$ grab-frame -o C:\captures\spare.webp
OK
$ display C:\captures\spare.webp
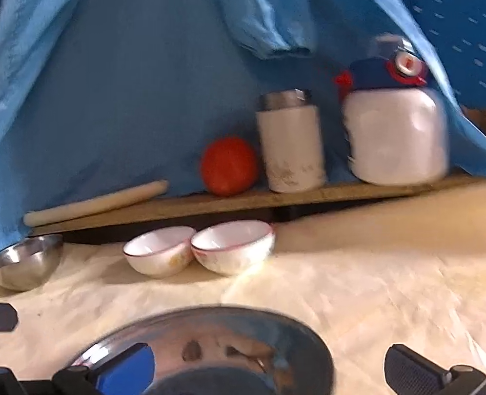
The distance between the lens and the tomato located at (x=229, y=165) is 406 mm.
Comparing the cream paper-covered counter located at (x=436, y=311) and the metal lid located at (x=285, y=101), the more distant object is the metal lid.
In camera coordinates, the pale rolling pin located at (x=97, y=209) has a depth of 469 mm.
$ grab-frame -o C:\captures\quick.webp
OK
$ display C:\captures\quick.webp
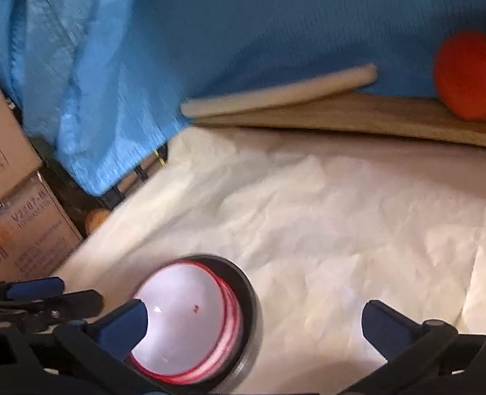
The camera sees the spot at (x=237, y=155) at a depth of 430 mm.
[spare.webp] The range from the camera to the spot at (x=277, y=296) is 290 mm.
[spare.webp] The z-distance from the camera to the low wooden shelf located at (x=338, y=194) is 370 mm.
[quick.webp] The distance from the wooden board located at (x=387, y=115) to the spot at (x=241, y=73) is 184 mm.
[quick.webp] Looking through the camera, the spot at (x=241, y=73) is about 378 mm away.
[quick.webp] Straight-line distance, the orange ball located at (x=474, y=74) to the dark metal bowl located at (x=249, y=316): 236 mm.
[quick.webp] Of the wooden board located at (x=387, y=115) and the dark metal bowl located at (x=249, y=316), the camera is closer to the dark metal bowl.
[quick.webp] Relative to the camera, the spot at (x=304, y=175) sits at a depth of 348 mm.
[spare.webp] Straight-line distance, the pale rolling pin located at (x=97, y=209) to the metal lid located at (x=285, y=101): 287 mm.
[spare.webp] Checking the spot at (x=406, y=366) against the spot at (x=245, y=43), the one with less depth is the spot at (x=406, y=366).
